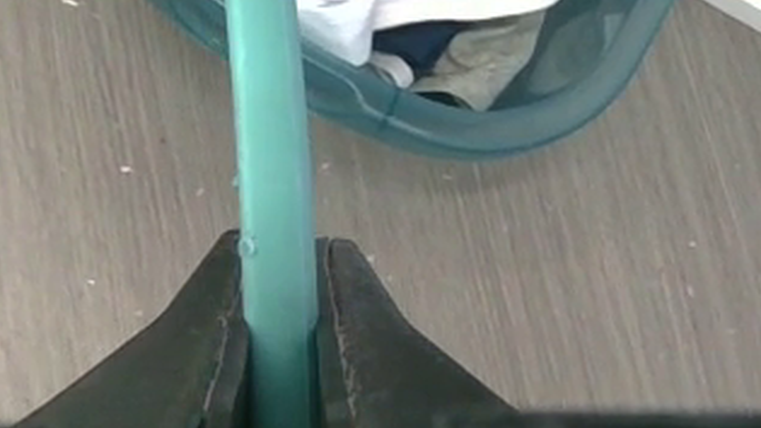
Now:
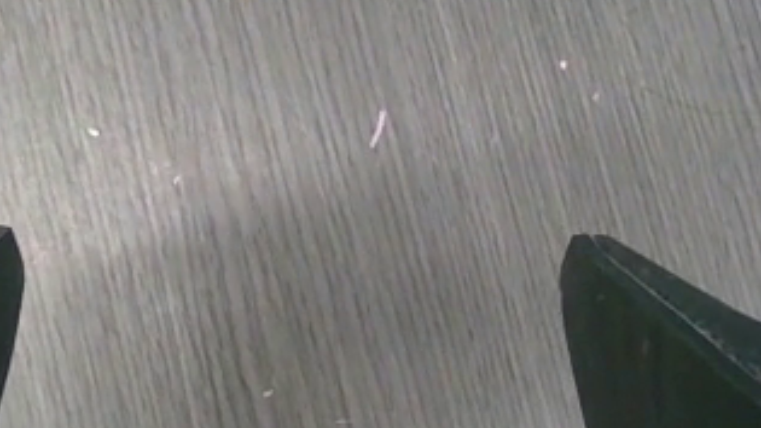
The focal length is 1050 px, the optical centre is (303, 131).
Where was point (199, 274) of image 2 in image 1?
hidden
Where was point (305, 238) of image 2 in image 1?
hidden
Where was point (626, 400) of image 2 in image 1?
on the gripper
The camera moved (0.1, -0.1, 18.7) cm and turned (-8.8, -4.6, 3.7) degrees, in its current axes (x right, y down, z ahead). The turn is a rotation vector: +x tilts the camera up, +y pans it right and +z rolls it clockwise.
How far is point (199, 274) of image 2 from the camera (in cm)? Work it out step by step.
Match in image 1: hidden, so can't triangulate
Depth by eye ≈ 25.7 cm
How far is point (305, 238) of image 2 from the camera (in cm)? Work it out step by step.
Match in image 1: hidden, so can't triangulate
Depth by eye ≈ 26.0 cm
